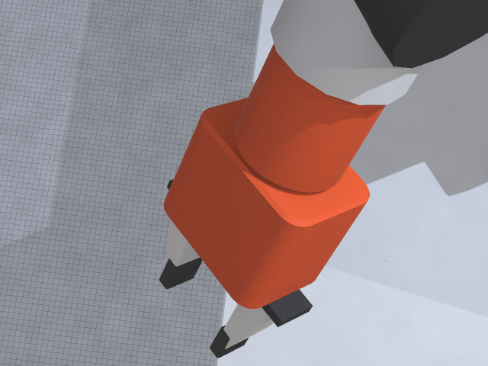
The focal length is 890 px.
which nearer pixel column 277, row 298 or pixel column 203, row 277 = Pixel column 277, row 298.
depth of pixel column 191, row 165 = 0.410m.
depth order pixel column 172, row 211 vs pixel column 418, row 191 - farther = Pixel column 418, row 191.
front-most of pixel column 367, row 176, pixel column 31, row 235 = Pixel column 367, row 176.
